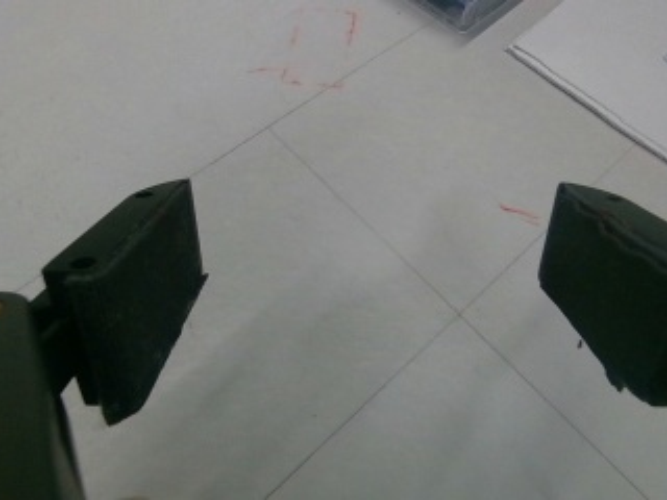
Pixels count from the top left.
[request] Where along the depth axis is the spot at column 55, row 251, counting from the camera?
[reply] From the look of it, the spot at column 55, row 251 is 14.2 cm from the camera.
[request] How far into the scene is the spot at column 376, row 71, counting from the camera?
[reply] Seen from the camera, the spot at column 376, row 71 lies at a depth of 17.4 cm.
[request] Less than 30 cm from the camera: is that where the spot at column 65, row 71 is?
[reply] Yep.
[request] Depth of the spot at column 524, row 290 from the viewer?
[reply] The distance from the camera to the spot at column 524, row 290 is 13.7 cm.
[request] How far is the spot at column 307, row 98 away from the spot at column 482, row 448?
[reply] Measured in 3D, the distance from the spot at column 307, row 98 to the spot at column 482, row 448 is 12.9 cm.
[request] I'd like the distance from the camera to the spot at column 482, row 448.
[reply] Along the camera's viewing axis, the spot at column 482, row 448 is 11.8 cm out.
